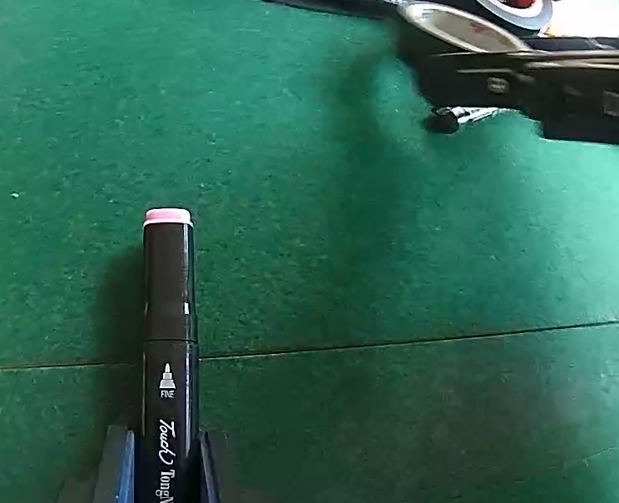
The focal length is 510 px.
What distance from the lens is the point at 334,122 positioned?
190 mm

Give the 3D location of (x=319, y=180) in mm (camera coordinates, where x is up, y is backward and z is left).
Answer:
(24, -175, -4)

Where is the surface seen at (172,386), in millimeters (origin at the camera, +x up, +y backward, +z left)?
(-31, -110, 31)

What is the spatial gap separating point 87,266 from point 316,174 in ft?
0.27

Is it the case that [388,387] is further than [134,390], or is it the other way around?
[388,387]

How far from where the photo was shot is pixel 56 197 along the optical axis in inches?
5.68

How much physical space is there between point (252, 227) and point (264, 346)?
0.124 feet

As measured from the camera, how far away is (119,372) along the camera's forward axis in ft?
0.42

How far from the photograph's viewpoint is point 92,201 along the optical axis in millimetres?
147

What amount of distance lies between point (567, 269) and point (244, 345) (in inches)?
5.65

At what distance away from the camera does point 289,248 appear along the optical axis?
160 mm

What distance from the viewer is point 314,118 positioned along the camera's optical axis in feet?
0.61

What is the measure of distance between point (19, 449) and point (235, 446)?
0.194 feet

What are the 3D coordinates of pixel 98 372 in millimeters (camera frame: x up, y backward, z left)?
(-32, -127, 56)

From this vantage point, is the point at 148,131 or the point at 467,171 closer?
the point at 148,131

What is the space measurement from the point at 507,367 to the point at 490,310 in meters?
0.02

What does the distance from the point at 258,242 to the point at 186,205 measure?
2.5cm

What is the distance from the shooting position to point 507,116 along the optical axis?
0.23 m

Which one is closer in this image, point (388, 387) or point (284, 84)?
point (388, 387)

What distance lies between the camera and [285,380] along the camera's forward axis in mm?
142

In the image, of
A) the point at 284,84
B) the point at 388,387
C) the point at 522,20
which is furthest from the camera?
the point at 522,20

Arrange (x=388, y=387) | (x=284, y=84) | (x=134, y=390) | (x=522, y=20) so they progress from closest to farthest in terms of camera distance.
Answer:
(x=134, y=390), (x=388, y=387), (x=284, y=84), (x=522, y=20)

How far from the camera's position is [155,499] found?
98 millimetres
